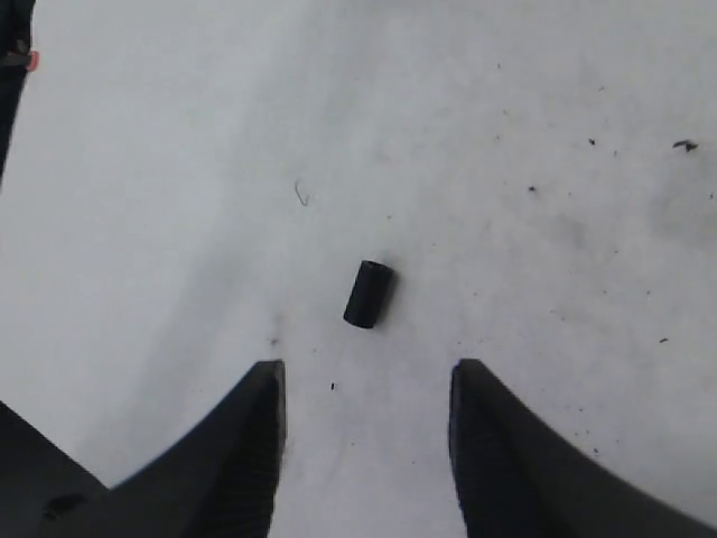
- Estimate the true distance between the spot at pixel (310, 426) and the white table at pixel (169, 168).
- About 225 mm.
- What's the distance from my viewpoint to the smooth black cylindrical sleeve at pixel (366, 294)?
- About 289 mm.
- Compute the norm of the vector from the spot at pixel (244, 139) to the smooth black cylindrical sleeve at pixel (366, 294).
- About 154 mm.
